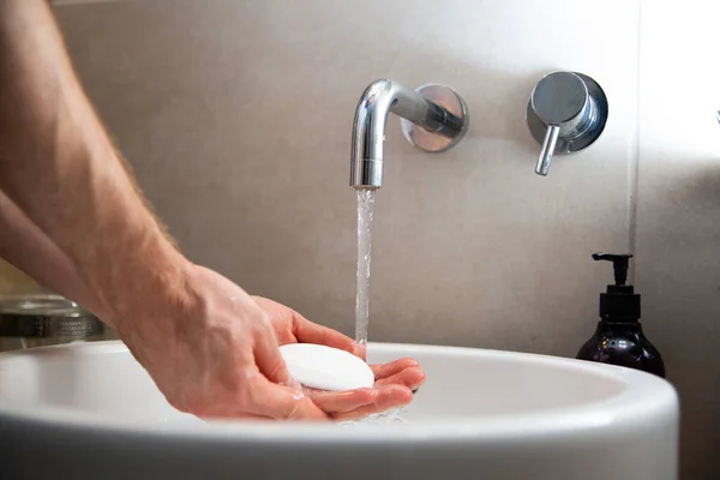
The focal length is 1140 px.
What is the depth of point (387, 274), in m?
1.233
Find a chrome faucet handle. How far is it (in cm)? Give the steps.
Position in the image: (565, 115)
Edge pixels: (538, 174), (583, 75)
Size in the image = sqrt((583 - 538)^2 + (174 - 75)^2) = 109 px
Physical size: about 10.6 cm
Distance = focal length * physical size / size in the image = 1140 * 10.6 / 109 = 110.9 cm
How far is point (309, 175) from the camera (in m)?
1.271
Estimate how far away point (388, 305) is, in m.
1.232
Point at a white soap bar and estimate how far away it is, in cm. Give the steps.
Position in the image: (327, 367)
Edge pixels: (282, 355), (373, 379)
Size in the image = sqrt((373 - 282)^2 + (379 - 355)^2) = 94 px
Physical size: about 8.0 cm
Distance = focal length * physical size / size in the image = 1140 * 8.0 / 94 = 97.0 cm
